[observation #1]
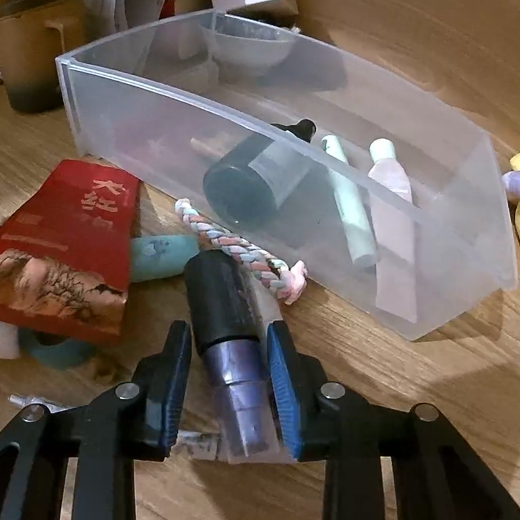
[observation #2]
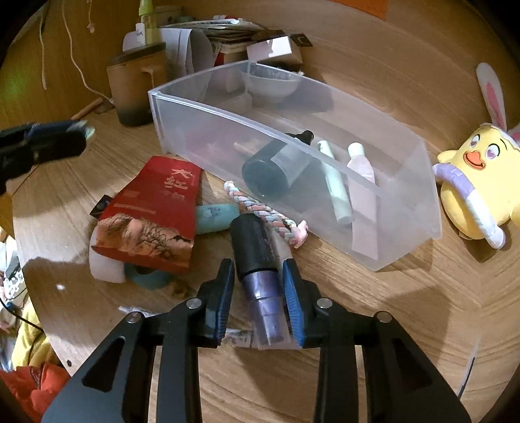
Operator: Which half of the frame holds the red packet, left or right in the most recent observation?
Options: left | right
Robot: left
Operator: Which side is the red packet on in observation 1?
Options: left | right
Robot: left
